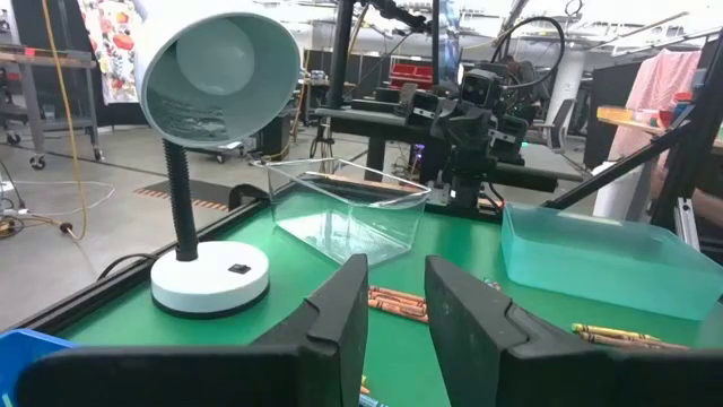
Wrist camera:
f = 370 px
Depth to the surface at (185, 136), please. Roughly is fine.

0.3 metres

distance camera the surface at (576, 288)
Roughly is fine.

0.5 metres

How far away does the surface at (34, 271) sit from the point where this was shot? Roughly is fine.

1.9 metres

